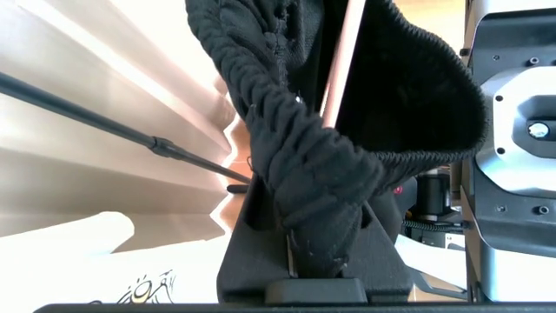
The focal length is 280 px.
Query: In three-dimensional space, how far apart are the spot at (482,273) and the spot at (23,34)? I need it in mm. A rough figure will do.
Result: 750 millimeters
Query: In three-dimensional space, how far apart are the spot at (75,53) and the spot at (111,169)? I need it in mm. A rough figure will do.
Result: 266 millimeters
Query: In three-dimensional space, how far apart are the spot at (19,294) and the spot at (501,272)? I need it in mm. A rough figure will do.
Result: 549 millimeters
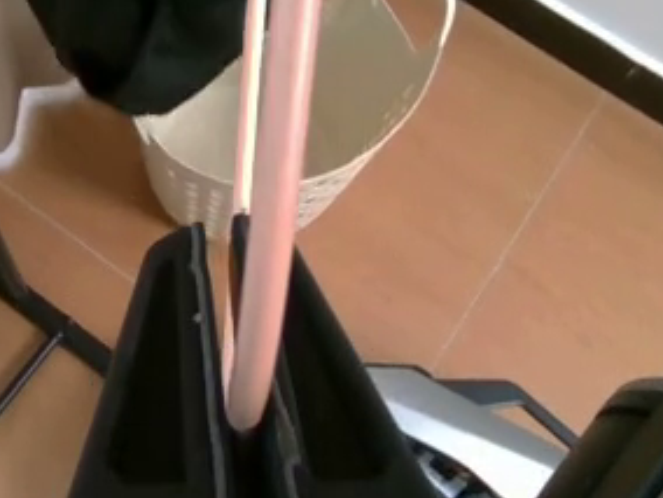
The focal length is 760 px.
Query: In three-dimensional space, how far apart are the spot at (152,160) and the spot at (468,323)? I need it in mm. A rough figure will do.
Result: 612 millimeters
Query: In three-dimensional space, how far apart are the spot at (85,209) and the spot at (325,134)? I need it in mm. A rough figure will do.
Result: 427 millimeters
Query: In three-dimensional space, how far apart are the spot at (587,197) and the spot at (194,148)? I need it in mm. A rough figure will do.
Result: 731 millimeters
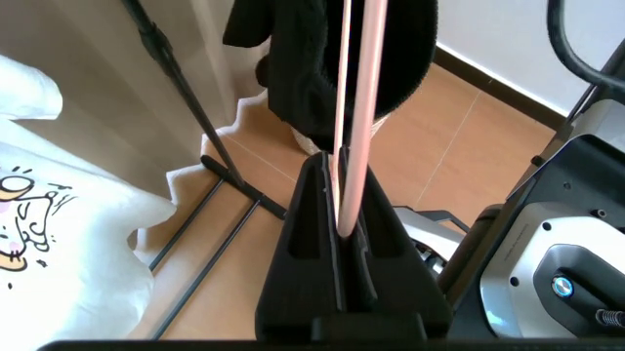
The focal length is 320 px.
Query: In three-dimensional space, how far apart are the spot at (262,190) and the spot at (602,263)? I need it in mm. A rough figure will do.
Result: 1095 millimeters
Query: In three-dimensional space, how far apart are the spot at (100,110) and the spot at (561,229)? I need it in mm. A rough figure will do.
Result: 865 millimeters
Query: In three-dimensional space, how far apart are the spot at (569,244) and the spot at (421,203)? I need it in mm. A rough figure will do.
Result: 1017 millimeters
